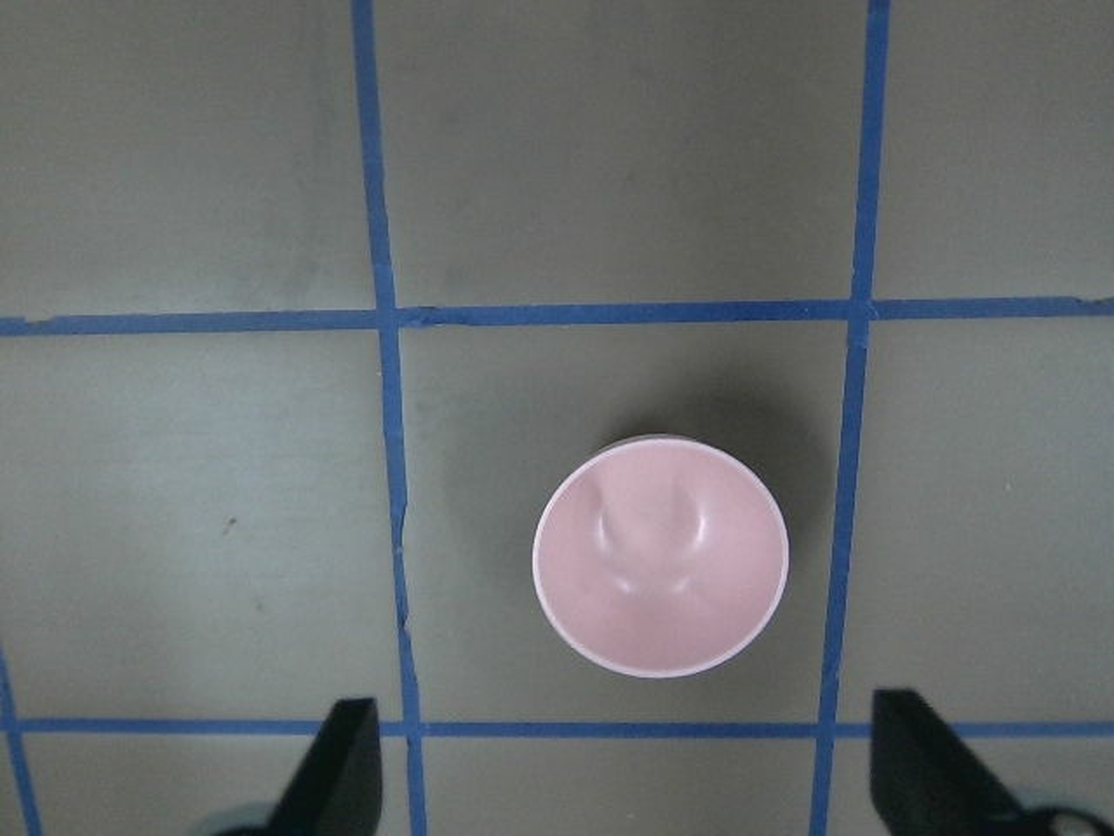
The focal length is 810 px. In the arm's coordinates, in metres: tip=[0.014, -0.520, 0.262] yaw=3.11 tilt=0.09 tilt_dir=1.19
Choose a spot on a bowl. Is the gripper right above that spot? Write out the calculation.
Bowl: pixel (664, 540)
Going straight down, the gripper lands at: (604, 452)
Gap right in the picture ≈ 0.031 m
Gap up in the picture ≈ -0.056 m
Picture right, in the arm's axes = (cos(yaw), sin(yaw)) = (cos(3.11), sin(3.11)) = (-1.000, 0.032)
Picture up, in the arm's axes = (-sin(yaw), cos(yaw)) = (-0.032, -1.000)
Move = gap right * picture right + gap up * picture up = 0.031 * (-1.000, 0.032) + (-0.056) * (-0.032, -1.000) = (-0.029, 0.057) m
New position = tip + move = (0.014, -0.520) + (-0.029, 0.057) = (-0.015, -0.463) m
Distance to move = sqrt((-0.029)^2 + 0.057^2) = 0.064 m
Lined up (within 0.02 m)? 0.064 >= 0.02, so no
